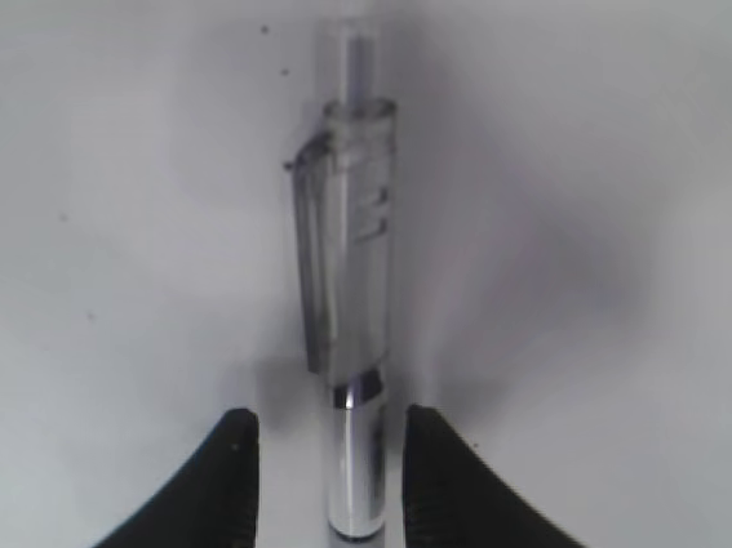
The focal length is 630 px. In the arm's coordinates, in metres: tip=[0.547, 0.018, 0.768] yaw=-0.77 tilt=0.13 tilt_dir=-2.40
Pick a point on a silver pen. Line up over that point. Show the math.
Silver pen: at (351, 324)
Going straight down, the gripper lands at: (331, 455)
Offset right in the picture ≈ 0.002 m
Offset up in the picture ≈ 0.031 m
Picture right, in the arm's axes = (cos(yaw), sin(yaw)) = (cos(-0.77), sin(-0.77)) = (0.718, -0.696)
Picture up, in the arm's axes = (-sin(yaw), cos(yaw)) = (0.696, 0.718)
Move = offset right × picture right + offset up × picture up = 0.002 × (0.718, -0.696) + 0.031 × (0.696, 0.718) = (0.023, 0.021) m
New position = tip + move = (0.547, 0.018) + (0.023, 0.021) = (0.570, 0.039) m
Length of the move = √(0.023² + 0.021²) = 0.031 m
Lined up to begin with (within 0.02 m)? 0.031 ≥ 0.02, so no
